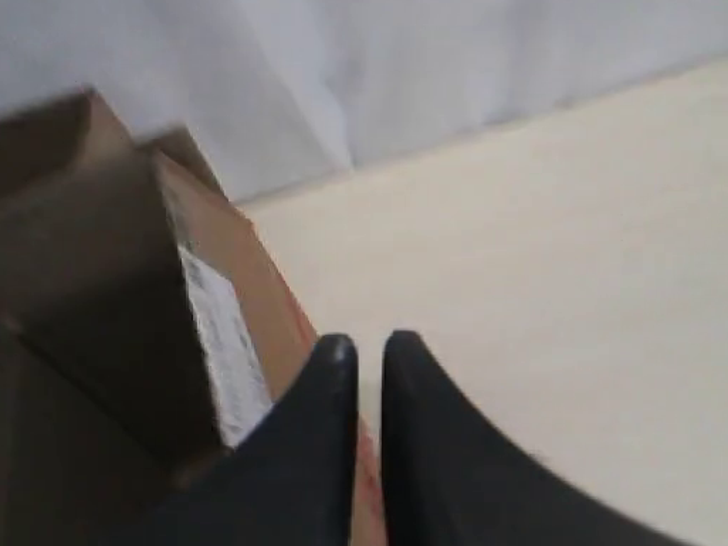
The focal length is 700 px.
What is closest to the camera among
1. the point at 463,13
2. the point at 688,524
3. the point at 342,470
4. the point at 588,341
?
the point at 342,470

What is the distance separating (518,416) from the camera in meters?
0.45

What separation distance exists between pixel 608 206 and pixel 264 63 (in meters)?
0.30

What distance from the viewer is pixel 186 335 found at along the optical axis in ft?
1.40

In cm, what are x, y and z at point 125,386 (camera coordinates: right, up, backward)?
(-14.9, -7.1, -44.1)

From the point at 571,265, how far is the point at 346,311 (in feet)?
0.56

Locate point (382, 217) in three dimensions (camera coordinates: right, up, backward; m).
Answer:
(0.016, 0.049, -0.612)

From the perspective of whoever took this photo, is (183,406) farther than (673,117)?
No

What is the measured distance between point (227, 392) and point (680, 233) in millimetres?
388

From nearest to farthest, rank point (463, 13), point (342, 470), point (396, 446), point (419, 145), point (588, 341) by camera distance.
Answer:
point (342, 470), point (396, 446), point (588, 341), point (463, 13), point (419, 145)

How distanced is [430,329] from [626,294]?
135mm

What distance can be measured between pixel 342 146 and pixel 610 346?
1.017 ft

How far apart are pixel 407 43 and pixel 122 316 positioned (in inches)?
12.93

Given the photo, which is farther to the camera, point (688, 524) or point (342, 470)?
point (688, 524)

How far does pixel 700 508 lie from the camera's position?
0.38 m

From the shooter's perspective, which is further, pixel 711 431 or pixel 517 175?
pixel 517 175

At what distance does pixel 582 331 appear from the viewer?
1.542 ft

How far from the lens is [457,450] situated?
8.0cm

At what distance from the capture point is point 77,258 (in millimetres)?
373

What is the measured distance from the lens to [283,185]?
67.6cm

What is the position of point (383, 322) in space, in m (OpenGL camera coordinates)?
(0.015, -0.037, -0.529)

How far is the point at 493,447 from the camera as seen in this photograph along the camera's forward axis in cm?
8.1

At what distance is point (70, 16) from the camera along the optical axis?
0.53m
